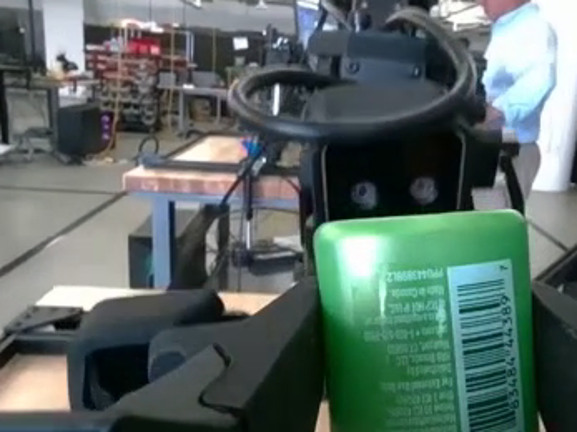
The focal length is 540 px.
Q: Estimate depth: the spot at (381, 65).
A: 0.22 meters.
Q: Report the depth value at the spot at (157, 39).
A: 5.12 meters.
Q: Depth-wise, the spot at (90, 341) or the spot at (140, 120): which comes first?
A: The spot at (90, 341).
